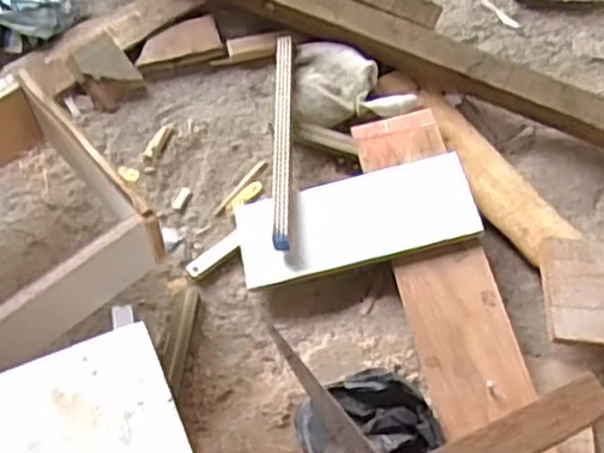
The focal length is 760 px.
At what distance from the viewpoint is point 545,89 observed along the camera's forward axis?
0.908 metres

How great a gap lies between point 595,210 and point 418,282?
0.825ft

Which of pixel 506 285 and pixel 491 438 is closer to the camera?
pixel 491 438

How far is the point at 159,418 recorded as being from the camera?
20.70 inches

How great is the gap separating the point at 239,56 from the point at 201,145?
0.472 feet

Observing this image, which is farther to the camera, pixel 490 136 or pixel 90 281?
pixel 490 136

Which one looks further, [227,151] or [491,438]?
[227,151]

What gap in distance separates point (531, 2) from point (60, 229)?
70.3 centimetres

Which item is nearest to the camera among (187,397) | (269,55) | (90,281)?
(90,281)

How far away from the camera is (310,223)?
880 millimetres

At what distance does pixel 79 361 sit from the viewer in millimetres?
545

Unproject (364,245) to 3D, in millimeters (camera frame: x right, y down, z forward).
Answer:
(71, 21, 860)

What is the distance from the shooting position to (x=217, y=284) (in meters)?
0.864

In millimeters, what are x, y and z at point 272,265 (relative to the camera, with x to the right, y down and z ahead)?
(-33, 43, 843)

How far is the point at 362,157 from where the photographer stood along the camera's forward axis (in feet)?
2.992

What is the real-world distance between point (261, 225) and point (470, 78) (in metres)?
0.315

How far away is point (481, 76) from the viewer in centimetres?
92.5

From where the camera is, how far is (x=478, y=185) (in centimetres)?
90.6

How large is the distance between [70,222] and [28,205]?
58 mm

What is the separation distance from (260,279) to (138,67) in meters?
0.340

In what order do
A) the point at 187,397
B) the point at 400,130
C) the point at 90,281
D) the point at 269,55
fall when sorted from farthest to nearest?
1. the point at 269,55
2. the point at 400,130
3. the point at 187,397
4. the point at 90,281

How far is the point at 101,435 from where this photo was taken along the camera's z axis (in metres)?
0.520

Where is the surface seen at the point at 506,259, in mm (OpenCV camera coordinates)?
(236, 38, 880)
